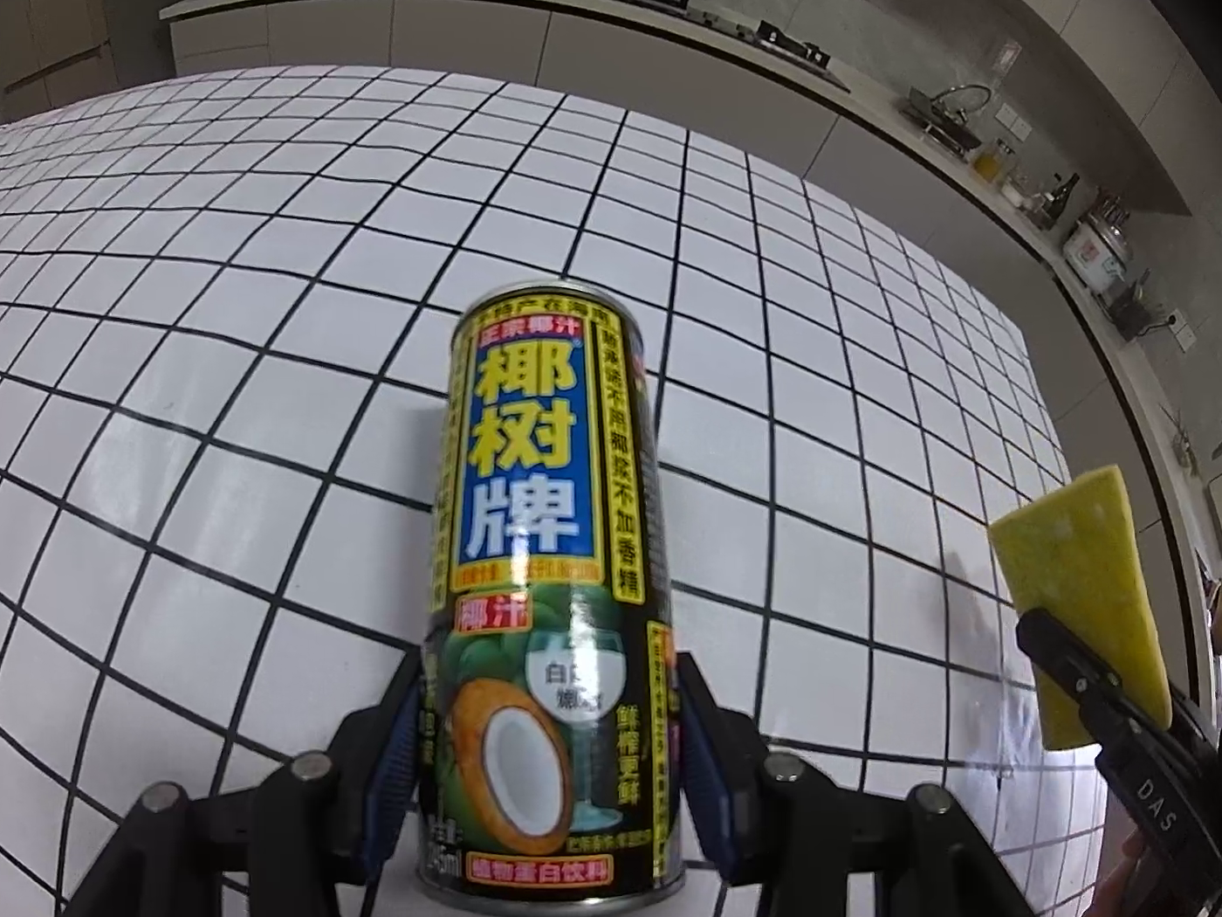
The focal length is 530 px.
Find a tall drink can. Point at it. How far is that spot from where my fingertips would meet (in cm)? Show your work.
Where the fingertips would meet: at (540, 666), depth ≈ 13.1 cm
Tall drink can: at (552, 596), depth ≈ 9.2 cm
Ahead = object depth - fingertip depth = 9.2 - 13.1 = -3.9 cm
Right of the fingertips ≈ 0.2 cm
Down from the fingertips ≈ -2.3 cm
Straight-line distance = √(ahead² + right² + down²) = √((-3.9)² + 0.2² + (-2.3)²) = 4.5 cm
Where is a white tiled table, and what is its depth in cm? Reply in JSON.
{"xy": [168, 500], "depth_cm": 13.0}
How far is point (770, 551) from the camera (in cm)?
16.0
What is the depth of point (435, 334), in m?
0.171
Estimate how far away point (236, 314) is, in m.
0.161
